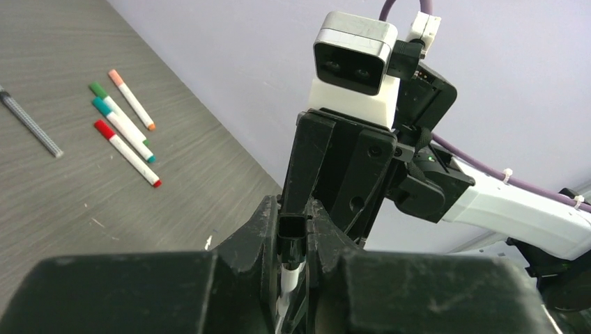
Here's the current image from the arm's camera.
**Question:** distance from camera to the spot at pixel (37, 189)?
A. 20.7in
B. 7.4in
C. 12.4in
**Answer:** C

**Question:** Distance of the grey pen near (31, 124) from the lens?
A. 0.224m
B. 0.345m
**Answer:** B

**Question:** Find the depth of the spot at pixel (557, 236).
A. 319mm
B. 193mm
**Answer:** A

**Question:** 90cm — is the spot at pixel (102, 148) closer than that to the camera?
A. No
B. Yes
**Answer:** B

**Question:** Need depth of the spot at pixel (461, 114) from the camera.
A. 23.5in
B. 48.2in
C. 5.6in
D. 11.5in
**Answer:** A

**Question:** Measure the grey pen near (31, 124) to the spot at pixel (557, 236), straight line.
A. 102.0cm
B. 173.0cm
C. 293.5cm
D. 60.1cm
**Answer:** D

